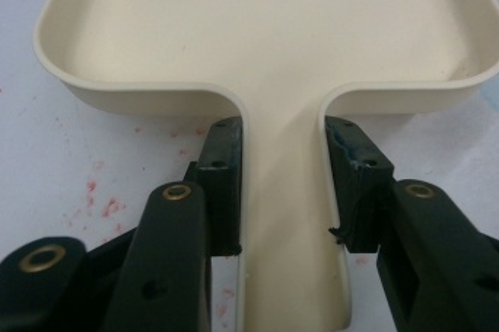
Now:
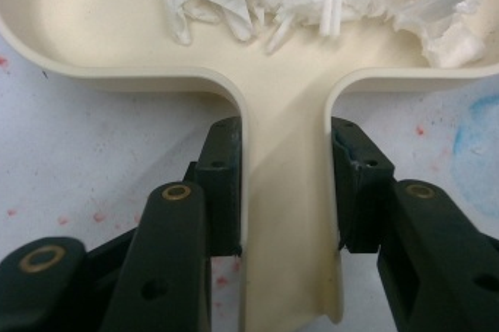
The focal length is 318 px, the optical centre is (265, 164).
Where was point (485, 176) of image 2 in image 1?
out of view
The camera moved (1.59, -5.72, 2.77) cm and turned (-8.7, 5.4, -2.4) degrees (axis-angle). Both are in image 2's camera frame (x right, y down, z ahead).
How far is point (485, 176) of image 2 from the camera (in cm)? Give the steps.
Match in image 1: out of view, so can't triangulate
Depth: about 12.4 cm
